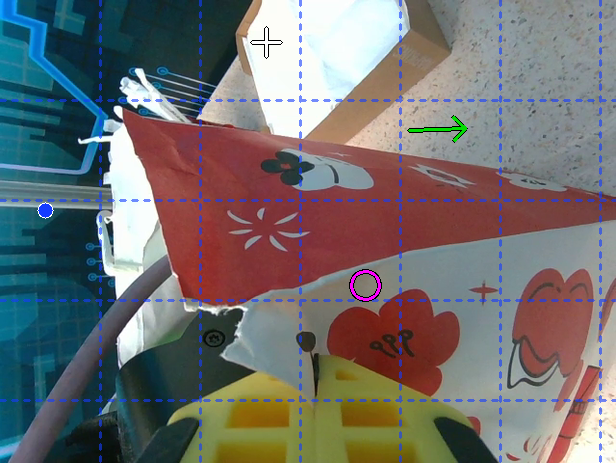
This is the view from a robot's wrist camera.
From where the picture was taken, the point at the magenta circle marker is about 4 inches away.
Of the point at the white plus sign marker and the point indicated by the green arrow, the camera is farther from the point at the white plus sign marker.
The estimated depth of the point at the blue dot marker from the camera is 33 inches.
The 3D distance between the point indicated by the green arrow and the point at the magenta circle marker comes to 10 inches.
